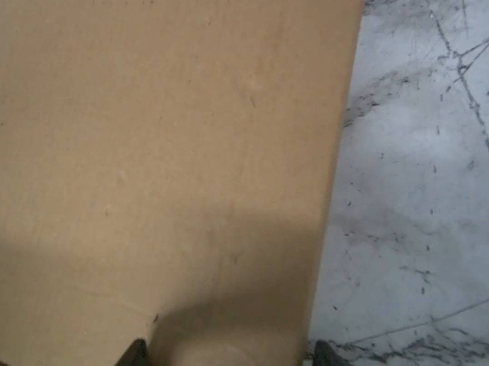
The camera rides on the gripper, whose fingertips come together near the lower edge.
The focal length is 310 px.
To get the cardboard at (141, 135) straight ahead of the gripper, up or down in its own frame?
Up
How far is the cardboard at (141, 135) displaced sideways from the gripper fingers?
Left: 0.037 m
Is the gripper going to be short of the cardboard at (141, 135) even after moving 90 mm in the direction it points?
No
